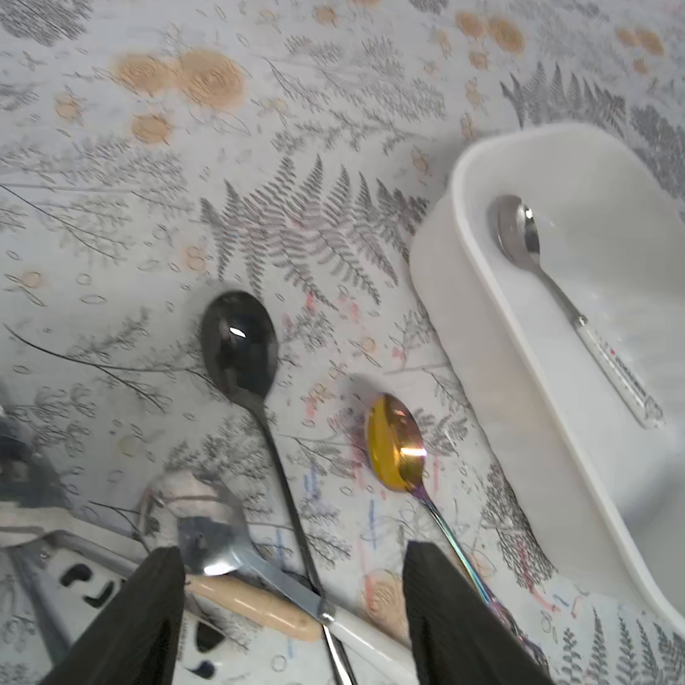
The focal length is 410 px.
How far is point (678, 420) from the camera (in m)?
0.268
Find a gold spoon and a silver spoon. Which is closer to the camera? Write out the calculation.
Gold spoon: pixel (398, 455), depth ~ 20.3 cm
Silver spoon: pixel (518, 242), depth ~ 27.3 cm
Compare the depths: 20.3 < 27.3
Answer: gold spoon
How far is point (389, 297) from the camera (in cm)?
24.9
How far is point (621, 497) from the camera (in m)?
0.252
